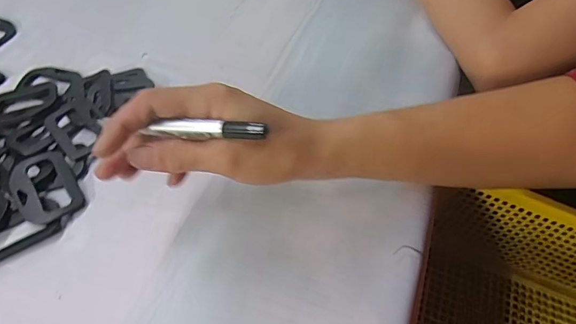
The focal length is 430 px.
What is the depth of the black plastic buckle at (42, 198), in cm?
33.3
